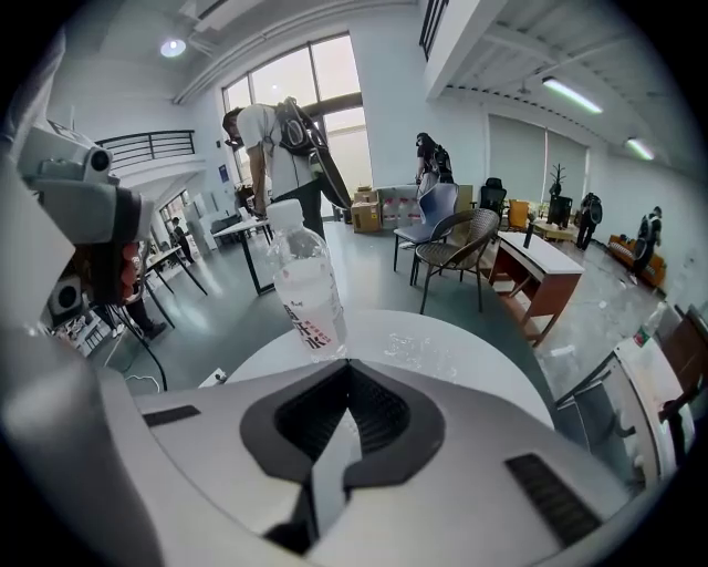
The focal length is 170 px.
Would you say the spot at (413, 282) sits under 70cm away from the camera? No.
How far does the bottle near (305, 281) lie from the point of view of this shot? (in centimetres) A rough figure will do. Approx. 14cm.
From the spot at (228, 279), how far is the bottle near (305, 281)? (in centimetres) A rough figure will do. Approx. 270cm.
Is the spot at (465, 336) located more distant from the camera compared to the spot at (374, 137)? No.
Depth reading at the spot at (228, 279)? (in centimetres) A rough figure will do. Approx. 217cm.
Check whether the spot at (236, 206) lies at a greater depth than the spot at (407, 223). Yes.
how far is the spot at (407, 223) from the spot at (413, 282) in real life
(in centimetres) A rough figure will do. Approx. 198cm.
